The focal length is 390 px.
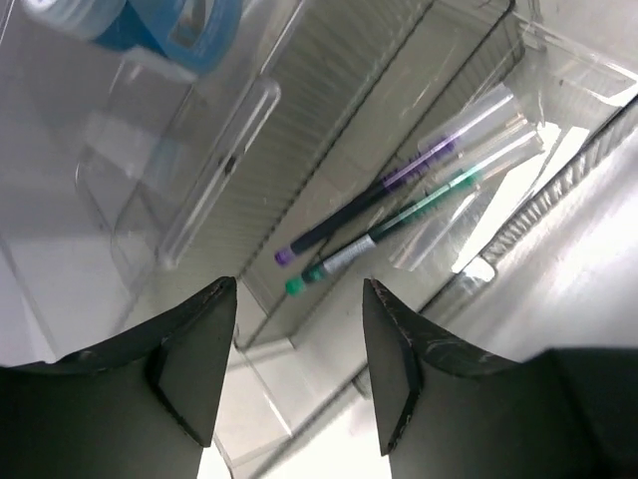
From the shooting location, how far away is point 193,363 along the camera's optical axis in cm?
10.1

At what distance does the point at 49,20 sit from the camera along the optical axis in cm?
15.3

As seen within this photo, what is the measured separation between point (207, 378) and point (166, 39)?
0.469 feet

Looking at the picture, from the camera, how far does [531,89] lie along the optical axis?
214 millimetres

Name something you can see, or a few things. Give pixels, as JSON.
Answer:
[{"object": "clear drawer", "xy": [329, 120]}]

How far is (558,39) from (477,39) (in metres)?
0.04

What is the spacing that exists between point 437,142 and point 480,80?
0.08 meters

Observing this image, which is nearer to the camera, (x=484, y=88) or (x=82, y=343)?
(x=82, y=343)

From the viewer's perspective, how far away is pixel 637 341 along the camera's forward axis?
185 mm

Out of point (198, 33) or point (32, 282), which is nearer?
point (198, 33)

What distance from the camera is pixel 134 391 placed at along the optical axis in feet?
0.23

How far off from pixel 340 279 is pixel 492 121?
0.15 m

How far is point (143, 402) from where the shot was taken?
72 millimetres

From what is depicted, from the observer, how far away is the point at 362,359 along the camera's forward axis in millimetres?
265

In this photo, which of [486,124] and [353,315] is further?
[353,315]

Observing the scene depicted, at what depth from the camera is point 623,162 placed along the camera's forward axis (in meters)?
0.19

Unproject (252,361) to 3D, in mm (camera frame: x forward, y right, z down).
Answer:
(255, -38, 77)

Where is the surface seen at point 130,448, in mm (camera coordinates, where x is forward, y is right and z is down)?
(70, -33, 37)
